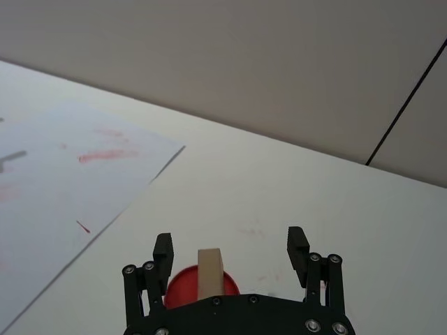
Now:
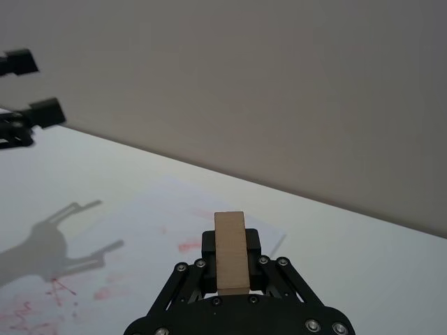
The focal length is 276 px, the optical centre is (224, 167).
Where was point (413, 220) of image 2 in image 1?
[310, 139]
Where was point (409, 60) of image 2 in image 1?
out of view
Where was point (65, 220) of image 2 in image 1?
out of view
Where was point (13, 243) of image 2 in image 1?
out of view
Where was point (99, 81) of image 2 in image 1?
out of view
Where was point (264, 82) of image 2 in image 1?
out of view
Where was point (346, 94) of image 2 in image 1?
[249, 14]
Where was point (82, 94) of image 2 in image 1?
out of view
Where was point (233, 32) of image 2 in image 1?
out of view
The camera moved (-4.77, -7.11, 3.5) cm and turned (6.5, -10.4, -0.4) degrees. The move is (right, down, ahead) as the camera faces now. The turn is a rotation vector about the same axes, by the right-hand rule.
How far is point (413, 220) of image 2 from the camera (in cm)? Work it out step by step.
In image 1: (310, 139)
Lens distortion: small
Corrected for the turn = (310, 139) rotated by (-6.5, 10.4, 0.4) degrees = (368, 170)
Shift in y = 170 - 220 = -50 px
Pixels from centre = 170 - 167 = 3 px
Depth = (focal length · move down - pixels from centre · move ahead) / shift = (276 · (-7.11) - 3 · 3.5) / (-50) = (-1962.36 - 10.5) / (-50) = -1972.86 / (-50) = 39.5 cm
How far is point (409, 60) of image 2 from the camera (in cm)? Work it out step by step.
In image 1: out of view, so can't triangulate
Estimated depth ≈ 28.6 cm
